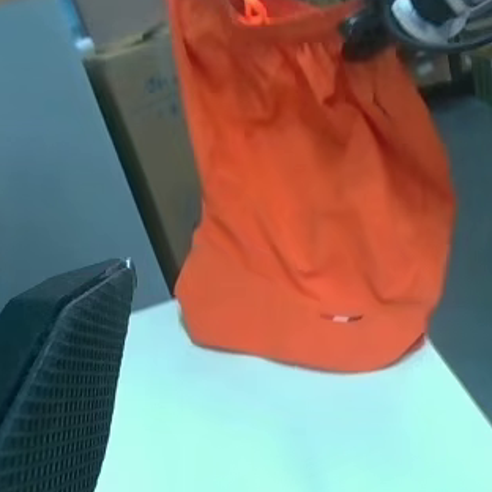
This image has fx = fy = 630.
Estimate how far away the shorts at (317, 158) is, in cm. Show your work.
Actual size ~ 21.1 cm
Edges: (195, 162), (445, 154)
Size in pixels = sqrt((445 - 195)**2 + (162 - 154)**2) = 250 px
Distance from the camera = focal length * actual size / size in pixels = 630 * 21.1 / 250 = 53.2 cm
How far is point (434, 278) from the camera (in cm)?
47.4
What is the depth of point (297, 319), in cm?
48.3
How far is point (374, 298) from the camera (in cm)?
47.7
